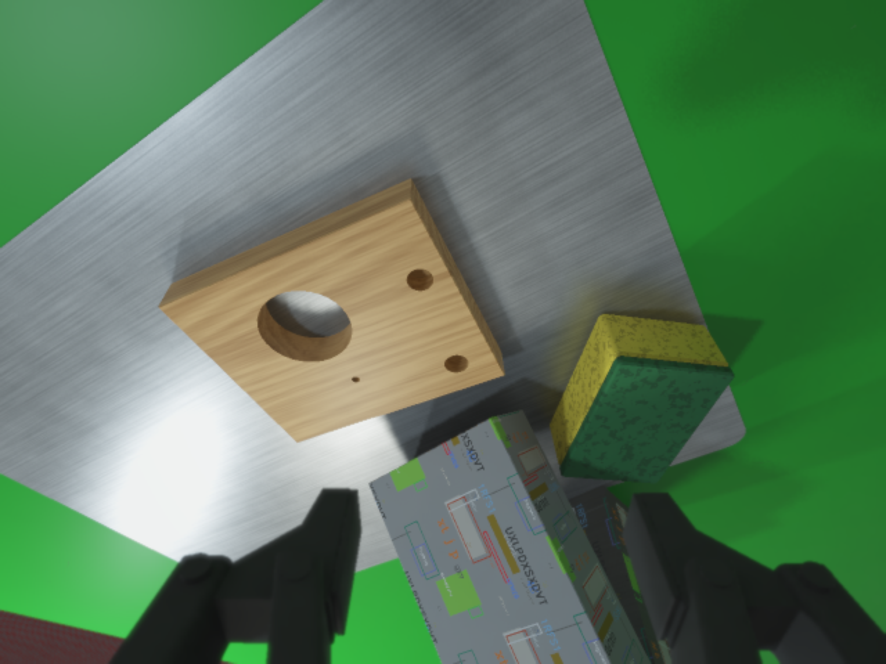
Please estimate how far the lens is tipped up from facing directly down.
41°
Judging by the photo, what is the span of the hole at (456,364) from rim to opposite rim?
1.2 cm
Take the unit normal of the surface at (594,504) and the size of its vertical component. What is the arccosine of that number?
90°
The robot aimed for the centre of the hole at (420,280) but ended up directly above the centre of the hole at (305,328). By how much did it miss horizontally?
5.9 cm
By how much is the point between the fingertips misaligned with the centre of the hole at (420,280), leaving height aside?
4.7 cm
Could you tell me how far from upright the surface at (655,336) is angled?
0°
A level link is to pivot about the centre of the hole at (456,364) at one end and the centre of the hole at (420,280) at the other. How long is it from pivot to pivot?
5.3 cm
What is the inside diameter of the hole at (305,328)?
4.3 cm
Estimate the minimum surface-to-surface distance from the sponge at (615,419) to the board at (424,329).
4.2 cm
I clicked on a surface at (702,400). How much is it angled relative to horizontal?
0°
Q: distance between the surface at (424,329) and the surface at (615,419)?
10.5 cm
